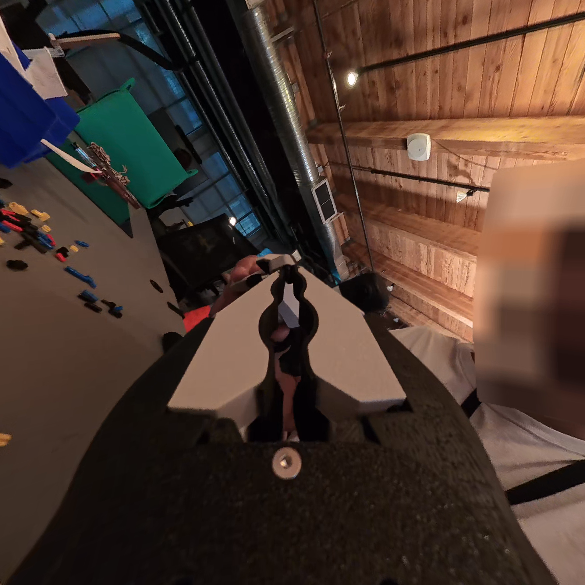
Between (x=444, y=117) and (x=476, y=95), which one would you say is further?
(x=444, y=117)

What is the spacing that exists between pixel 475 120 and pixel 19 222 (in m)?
3.17

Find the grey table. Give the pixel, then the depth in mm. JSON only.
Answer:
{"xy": [79, 364], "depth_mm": 199}

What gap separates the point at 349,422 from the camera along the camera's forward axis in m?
0.06

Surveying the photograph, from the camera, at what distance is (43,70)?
0.26 meters

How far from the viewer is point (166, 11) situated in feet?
13.77

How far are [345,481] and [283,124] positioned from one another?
13.460 ft

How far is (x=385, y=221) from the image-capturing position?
3.77 metres

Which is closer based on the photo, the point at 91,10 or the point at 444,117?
the point at 444,117

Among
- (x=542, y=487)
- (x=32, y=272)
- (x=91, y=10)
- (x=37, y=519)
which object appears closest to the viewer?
(x=37, y=519)

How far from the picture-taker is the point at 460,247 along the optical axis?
115.36 inches

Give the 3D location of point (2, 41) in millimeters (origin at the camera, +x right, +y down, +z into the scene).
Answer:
(-313, -271, 265)

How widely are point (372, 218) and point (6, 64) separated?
4157 mm

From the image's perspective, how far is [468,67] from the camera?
2092 millimetres

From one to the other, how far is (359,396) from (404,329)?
1.484 feet

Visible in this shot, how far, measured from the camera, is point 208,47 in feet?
13.34

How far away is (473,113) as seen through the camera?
2.27 metres

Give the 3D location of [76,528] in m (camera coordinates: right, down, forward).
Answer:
(-0.039, 0.043, 0.044)
